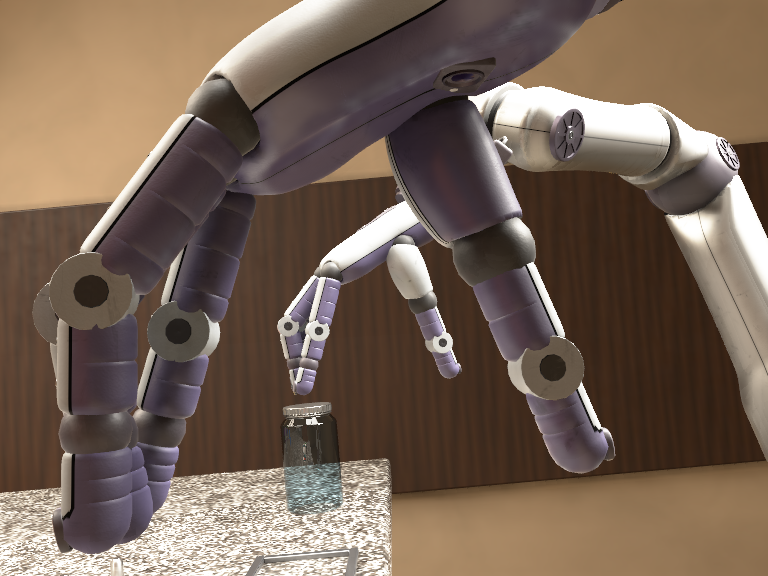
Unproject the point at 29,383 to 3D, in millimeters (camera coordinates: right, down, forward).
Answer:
(-1341, 361, 2651)

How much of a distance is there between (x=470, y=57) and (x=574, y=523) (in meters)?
2.74

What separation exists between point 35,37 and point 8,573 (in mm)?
2442

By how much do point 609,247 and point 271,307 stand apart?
4.278 ft

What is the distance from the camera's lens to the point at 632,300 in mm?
2648

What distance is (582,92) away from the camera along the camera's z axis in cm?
276.5

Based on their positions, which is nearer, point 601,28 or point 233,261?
point 233,261

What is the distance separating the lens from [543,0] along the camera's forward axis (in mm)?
169

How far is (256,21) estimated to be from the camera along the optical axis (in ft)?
9.18

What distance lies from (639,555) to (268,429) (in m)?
1.48

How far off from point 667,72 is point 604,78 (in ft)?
0.82

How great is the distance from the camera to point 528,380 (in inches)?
7.90

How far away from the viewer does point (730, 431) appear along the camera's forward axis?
261.1 cm

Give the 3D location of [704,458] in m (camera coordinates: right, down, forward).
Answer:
(1.191, 0.634, 2.605)

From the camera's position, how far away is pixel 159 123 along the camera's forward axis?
2775 mm

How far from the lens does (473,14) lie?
0.17 m

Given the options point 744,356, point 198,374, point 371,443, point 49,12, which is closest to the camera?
point 198,374

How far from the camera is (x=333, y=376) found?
8.662 ft

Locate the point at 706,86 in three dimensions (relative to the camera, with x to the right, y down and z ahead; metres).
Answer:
(1.271, -0.794, 2.761)

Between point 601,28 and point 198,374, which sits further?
point 601,28

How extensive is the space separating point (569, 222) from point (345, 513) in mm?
1796

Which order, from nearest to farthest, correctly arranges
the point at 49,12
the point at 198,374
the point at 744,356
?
the point at 198,374 < the point at 744,356 < the point at 49,12

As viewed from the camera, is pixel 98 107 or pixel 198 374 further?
pixel 98 107
